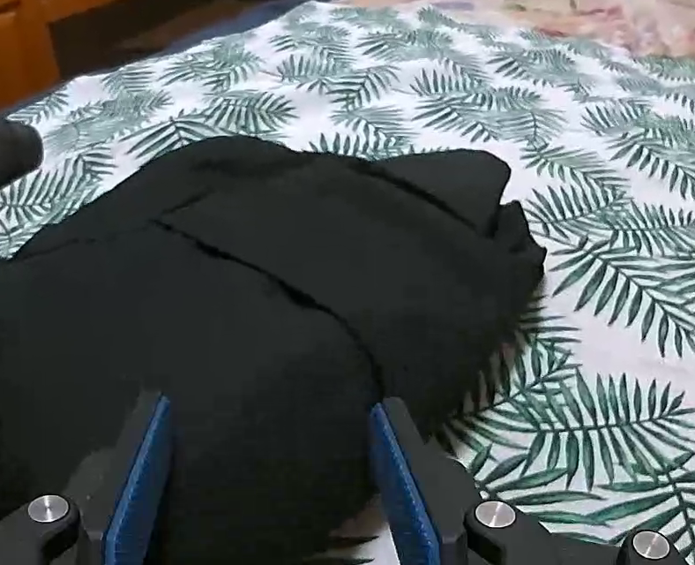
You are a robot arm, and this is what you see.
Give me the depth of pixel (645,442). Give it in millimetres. 228 mm
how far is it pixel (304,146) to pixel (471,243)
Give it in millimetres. 272 mm
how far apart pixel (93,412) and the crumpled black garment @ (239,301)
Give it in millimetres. 62 mm
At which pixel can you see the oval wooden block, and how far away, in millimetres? Not in the image
